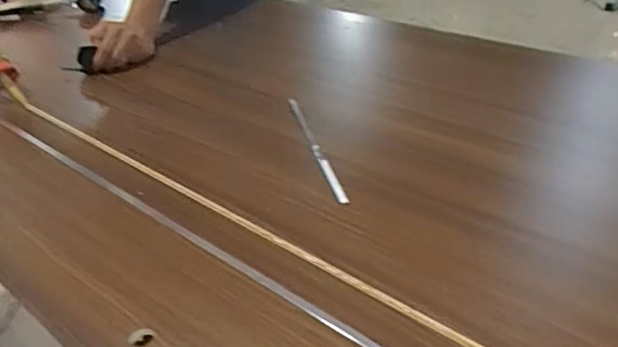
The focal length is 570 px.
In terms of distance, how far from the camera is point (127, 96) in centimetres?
94.3

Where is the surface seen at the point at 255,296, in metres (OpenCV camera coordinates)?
(-0.049, 0.112, 0.531)

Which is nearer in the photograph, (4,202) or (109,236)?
(109,236)

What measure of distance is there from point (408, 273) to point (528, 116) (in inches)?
14.60

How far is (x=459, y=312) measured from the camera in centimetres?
49.8

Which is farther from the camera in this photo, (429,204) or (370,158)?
(370,158)

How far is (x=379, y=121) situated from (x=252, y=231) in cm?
28.8

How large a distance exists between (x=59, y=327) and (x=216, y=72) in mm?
582

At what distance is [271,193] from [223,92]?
344 mm

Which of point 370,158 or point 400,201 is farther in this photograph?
point 370,158

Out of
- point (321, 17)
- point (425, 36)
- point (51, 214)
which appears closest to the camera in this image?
point (51, 214)

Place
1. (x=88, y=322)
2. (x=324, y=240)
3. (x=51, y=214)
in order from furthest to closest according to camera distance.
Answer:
(x=51, y=214) > (x=324, y=240) > (x=88, y=322)

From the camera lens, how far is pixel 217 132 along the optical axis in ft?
2.721

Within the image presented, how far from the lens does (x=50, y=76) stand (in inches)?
40.51

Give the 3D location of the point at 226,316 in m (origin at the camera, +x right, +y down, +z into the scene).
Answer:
(-0.073, 0.126, 0.512)

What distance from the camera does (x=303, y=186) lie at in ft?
2.220

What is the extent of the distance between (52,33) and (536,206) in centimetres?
112.9

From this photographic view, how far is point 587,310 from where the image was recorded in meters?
0.485

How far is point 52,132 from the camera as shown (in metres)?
0.849

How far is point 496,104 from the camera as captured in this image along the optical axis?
820 mm

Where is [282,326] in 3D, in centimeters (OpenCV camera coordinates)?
(-2.2, 13.2, 49.8)

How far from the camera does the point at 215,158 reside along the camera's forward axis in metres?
0.757

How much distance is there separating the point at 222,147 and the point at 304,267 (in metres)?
0.287
